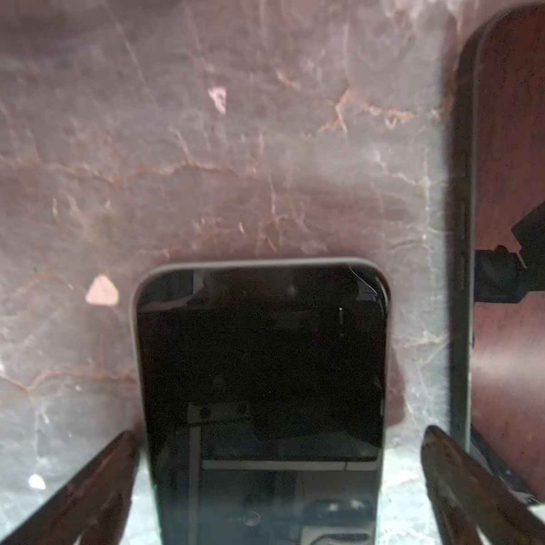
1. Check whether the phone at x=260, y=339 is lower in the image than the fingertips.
No.
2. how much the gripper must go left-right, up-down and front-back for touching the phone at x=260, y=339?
To get to the phone at x=260, y=339: 0.5 centimeters to the left, 3.2 centimeters up and 0.9 centimeters forward.
